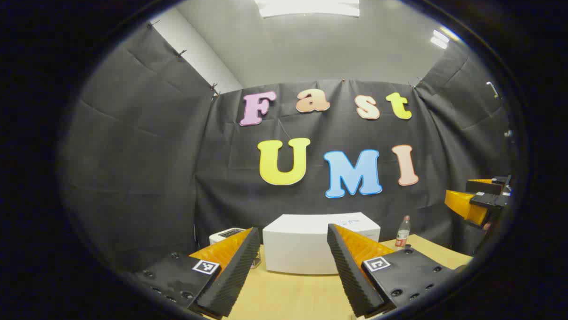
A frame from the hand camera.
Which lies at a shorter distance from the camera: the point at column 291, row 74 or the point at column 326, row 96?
The point at column 326, row 96 is nearer.
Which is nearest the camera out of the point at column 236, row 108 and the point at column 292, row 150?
I'd say the point at column 292, row 150.
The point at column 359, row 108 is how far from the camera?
It's 98.5 centimetres away.
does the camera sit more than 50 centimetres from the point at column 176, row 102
Yes.
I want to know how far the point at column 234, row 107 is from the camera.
It's about 119.5 centimetres away.
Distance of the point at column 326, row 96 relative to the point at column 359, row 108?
Roughly 28.7 centimetres in a straight line.
